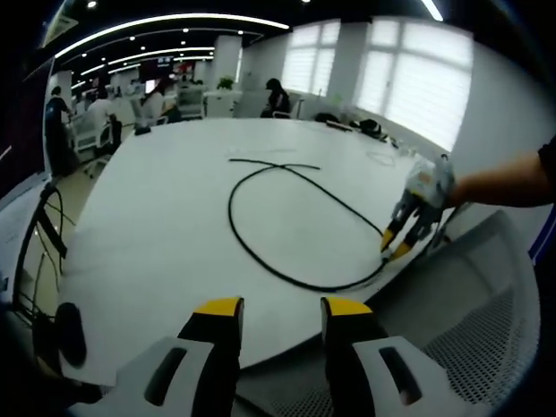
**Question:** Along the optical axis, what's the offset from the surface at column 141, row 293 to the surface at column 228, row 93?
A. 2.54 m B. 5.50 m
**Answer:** A.

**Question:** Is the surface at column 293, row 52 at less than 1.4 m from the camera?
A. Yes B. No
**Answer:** B.

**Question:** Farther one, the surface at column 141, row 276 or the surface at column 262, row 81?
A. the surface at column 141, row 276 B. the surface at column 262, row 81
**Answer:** B.

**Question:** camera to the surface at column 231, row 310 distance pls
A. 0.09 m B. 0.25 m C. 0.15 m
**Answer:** A.

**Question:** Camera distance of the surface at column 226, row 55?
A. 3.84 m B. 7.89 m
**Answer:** A.

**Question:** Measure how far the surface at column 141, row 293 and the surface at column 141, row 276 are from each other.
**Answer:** 0.03 m

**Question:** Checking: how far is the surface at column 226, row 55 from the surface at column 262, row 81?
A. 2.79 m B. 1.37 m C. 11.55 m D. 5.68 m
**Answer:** B.

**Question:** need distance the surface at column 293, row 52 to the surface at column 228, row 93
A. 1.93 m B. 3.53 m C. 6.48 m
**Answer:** A.

